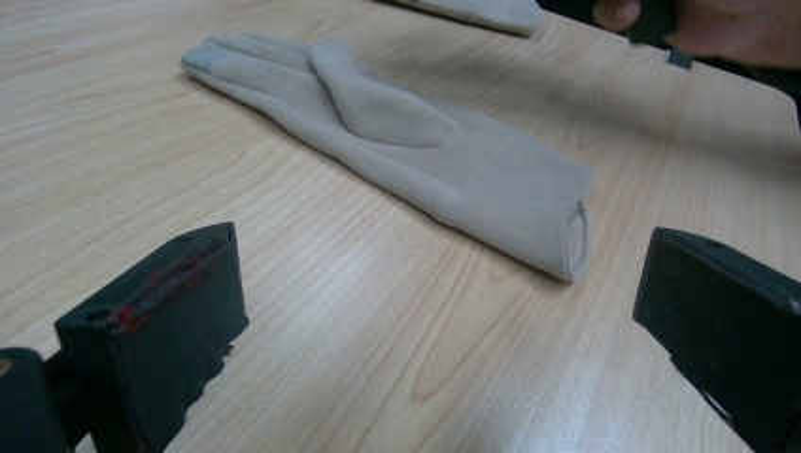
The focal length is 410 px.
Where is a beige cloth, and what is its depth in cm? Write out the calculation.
Position in the image: (460, 165)
Edge pixels: (204, 42), (589, 228)
Size in pixels = √((589 - 204)² + (228 - 42)²) = 428 px
True size ≈ 23.7 cm
Distance = focal length × true size / size in pixels = 410 × 23.7 / 428 = 22.7 cm
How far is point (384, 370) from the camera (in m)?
0.130
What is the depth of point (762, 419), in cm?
6.3
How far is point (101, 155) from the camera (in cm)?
18.2
